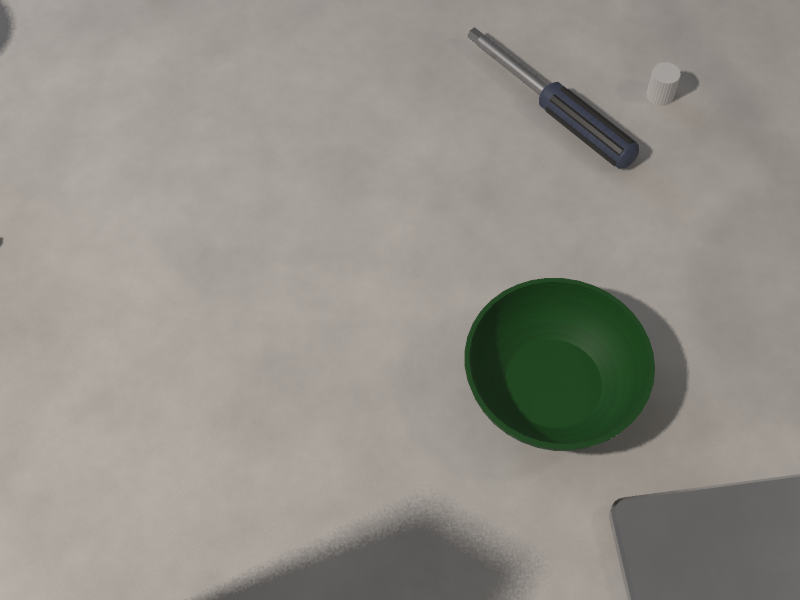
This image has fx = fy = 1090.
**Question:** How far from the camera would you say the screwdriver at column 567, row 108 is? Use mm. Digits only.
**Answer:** 741

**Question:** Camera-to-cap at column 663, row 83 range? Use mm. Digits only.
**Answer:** 746

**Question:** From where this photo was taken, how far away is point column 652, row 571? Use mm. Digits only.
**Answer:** 597

